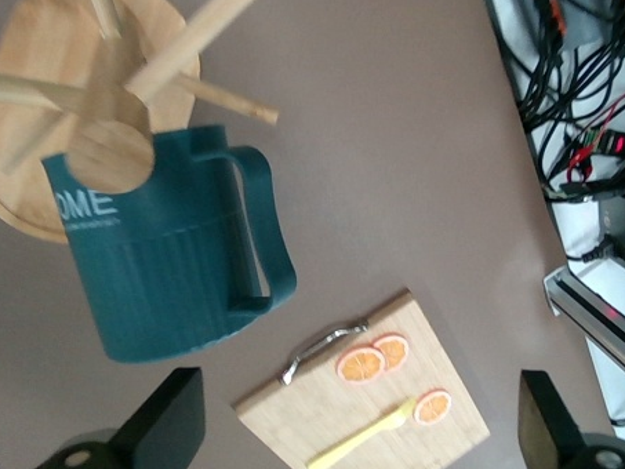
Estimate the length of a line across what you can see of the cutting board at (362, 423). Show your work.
Physical size ≈ 23.6 cm
Edges: (293, 468), (452, 365)
Apparent size = √((452 − 293)² + (468 − 365)²) = 189 px
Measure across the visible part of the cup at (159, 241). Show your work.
Physical size ≈ 9.1 cm
Edges: (77, 267), (273, 206)
Apparent size = √((273 − 77)² + (267 − 206)²) = 205 px
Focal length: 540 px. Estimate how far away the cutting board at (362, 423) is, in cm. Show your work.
Distance from the camera = focal length × physical size ÷ apparent size = 540 × 23.6 ÷ 189 = 67.4 cm
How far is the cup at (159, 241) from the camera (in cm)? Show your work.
Distance from the camera = focal length × physical size ÷ apparent size = 540 × 9.1 ÷ 205 = 24.0 cm
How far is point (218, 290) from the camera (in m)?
0.238
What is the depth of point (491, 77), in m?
0.556
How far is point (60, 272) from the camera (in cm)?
45.9
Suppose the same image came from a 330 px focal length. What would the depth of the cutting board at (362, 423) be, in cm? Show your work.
Distance from the camera = focal length × physical size ÷ apparent size = 330 × 23.6 ÷ 189 = 41.2 cm
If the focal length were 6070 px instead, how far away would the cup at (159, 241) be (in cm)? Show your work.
Distance from the camera = focal length × physical size ÷ apparent size = 6070 × 9.1 ÷ 205 = 269.4 cm
